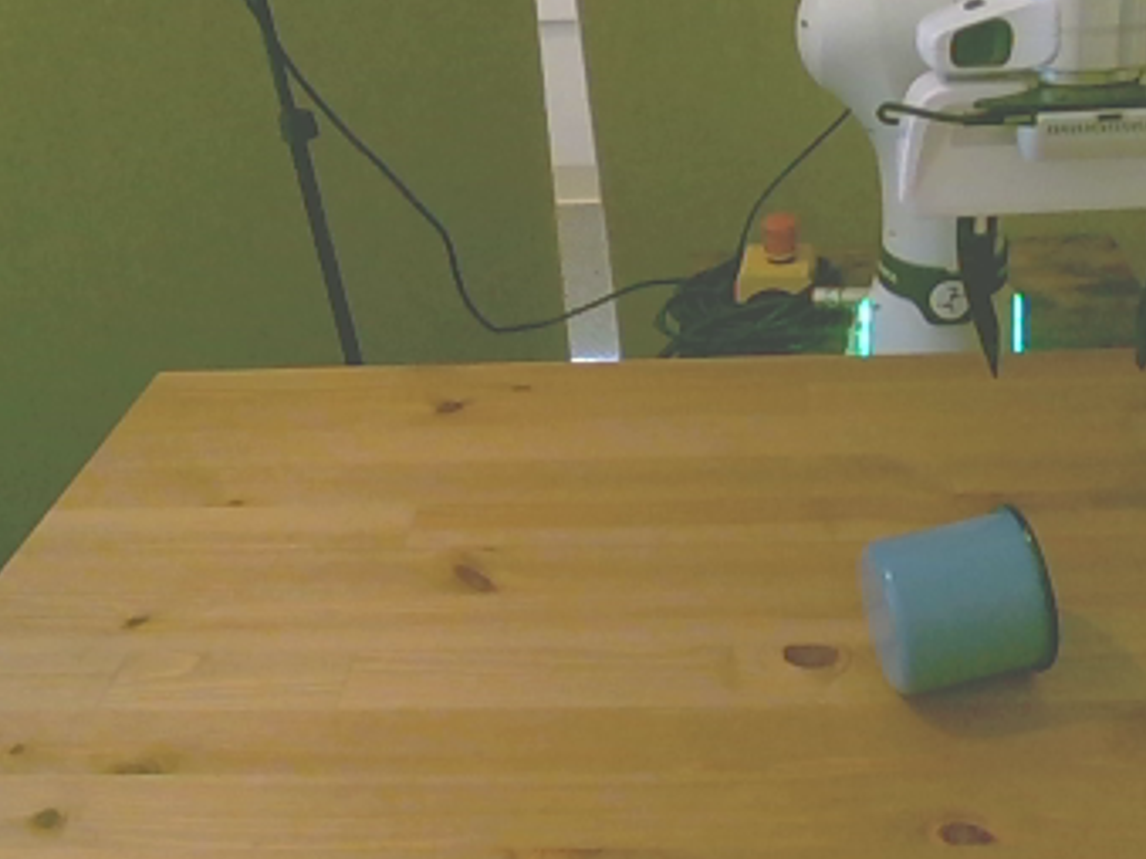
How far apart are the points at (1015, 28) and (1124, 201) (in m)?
0.12
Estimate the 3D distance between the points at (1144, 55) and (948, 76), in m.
0.10
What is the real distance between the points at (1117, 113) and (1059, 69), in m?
0.05
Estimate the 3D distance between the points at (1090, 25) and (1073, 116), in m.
0.06
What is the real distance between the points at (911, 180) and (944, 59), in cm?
6.8
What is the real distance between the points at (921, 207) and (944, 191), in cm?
1.5
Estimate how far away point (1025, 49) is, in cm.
66.8
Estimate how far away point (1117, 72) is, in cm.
66.6
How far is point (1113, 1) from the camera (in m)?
0.65
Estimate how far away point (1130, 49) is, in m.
0.66
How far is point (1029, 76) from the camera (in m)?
0.68
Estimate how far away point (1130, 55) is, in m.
0.66
